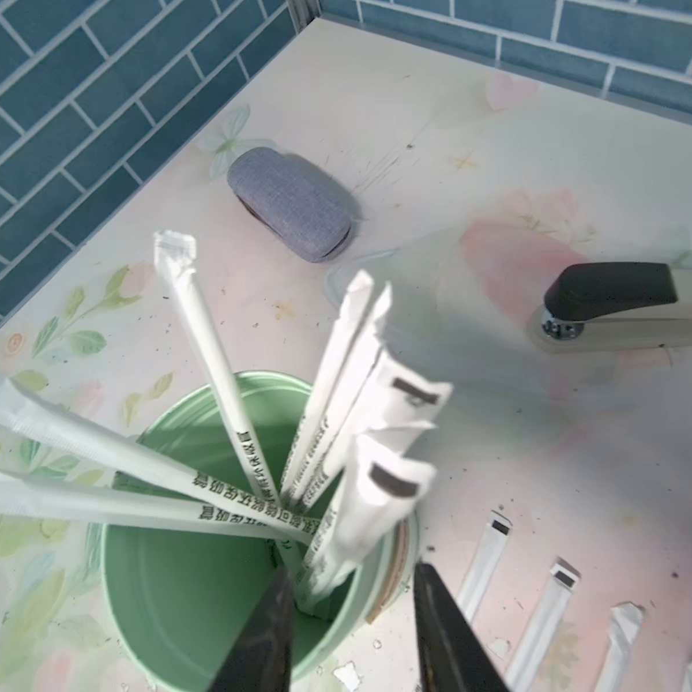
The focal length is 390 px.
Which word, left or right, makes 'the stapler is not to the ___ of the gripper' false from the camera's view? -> Right
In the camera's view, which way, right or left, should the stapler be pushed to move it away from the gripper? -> Right
